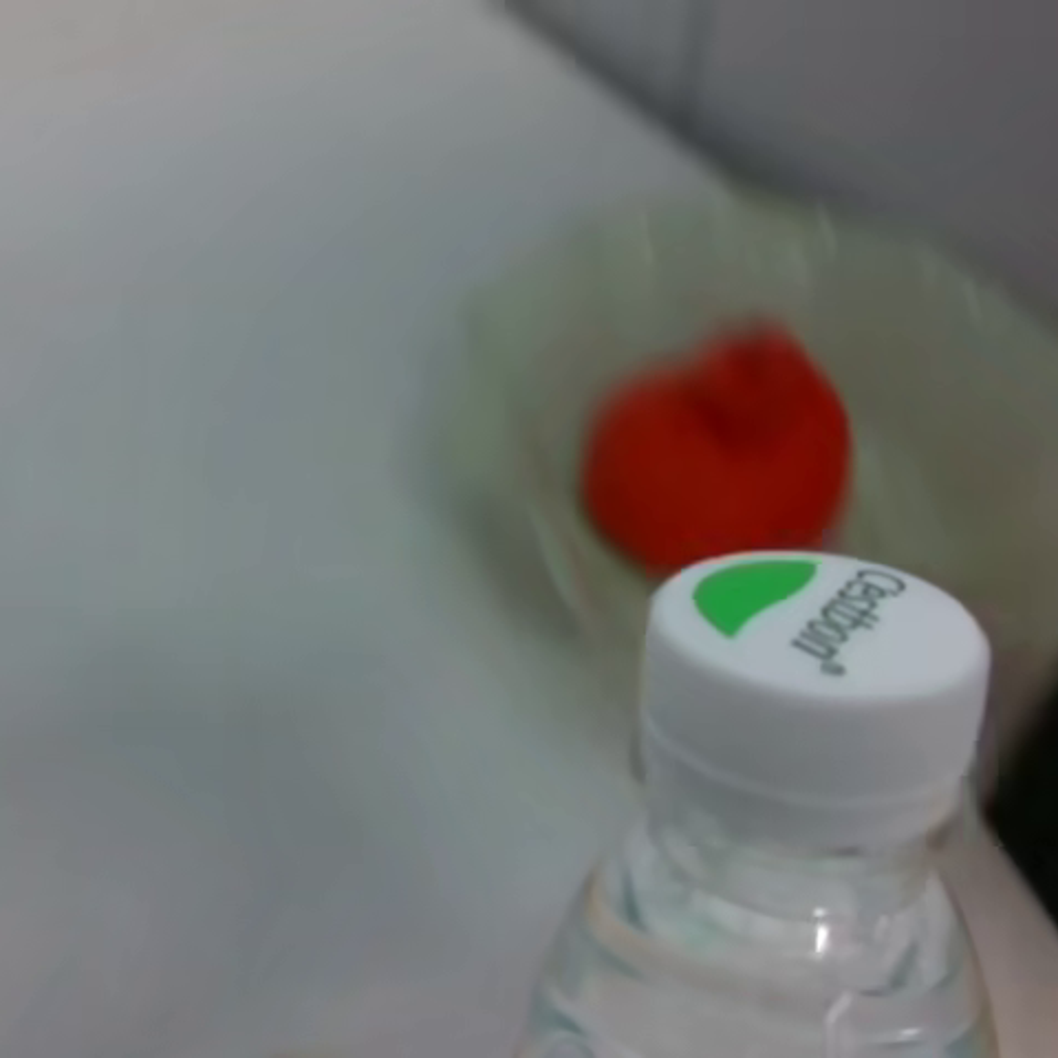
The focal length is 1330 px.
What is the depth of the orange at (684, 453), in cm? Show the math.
Real size ≈ 8.8 cm
Endpoints: (578, 474), (846, 422)
Apparent size = √((846 - 578)² + (474 - 422)²) = 273 px
Distance = focal length × real size / apparent size = 1330 × 8.8 / 273 = 42.9 cm
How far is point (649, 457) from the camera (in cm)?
43.0
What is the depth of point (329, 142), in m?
0.628
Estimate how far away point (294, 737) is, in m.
0.398
